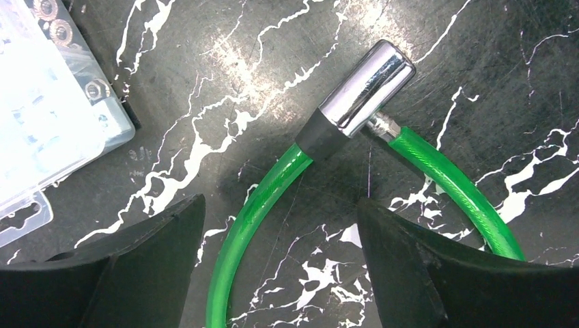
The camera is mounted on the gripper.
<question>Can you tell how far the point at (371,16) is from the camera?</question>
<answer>0.135 m</answer>
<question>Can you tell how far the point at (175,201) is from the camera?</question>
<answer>0.170 m</answer>
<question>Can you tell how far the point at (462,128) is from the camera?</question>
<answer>0.141 m</answer>
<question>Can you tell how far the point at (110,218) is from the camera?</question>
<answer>0.178 m</answer>
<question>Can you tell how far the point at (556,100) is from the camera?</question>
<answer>0.133 m</answer>
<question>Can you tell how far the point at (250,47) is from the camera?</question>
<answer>0.145 m</answer>
